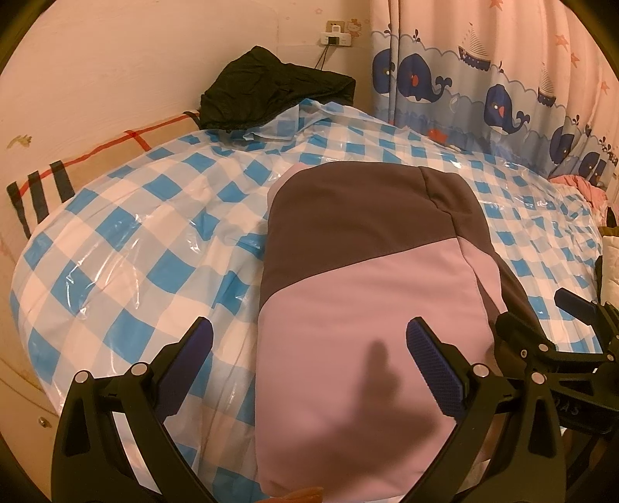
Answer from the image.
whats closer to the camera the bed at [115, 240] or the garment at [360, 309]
The garment is closer to the camera.
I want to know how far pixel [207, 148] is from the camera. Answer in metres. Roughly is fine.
The camera is 0.49m from pixel [207, 148].
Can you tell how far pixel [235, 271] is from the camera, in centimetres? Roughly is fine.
Maybe 33cm.
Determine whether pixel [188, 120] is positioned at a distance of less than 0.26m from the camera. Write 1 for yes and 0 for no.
0
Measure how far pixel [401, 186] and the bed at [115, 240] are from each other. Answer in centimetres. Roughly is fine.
That's roughly 38cm.
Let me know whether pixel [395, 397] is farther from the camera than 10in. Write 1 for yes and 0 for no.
0
